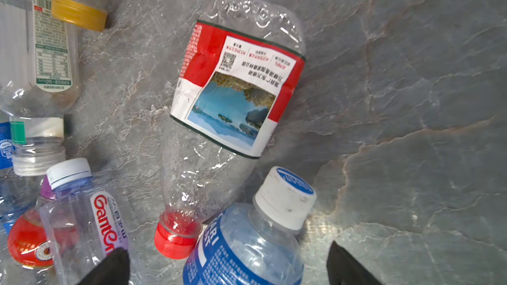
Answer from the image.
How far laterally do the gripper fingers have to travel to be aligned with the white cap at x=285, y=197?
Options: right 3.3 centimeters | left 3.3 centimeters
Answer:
right 3.3 centimeters
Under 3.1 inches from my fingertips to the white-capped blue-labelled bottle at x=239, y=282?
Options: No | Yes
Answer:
Yes
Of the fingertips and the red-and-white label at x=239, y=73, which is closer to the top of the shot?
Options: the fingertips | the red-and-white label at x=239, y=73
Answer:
the red-and-white label at x=239, y=73
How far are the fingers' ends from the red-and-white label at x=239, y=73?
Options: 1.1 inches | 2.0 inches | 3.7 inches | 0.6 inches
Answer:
3.7 inches
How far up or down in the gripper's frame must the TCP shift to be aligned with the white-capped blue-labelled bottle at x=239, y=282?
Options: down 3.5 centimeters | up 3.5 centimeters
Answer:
down 3.5 centimeters
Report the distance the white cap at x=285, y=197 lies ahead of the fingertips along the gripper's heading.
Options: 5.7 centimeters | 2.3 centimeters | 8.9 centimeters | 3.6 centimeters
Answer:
3.6 centimeters
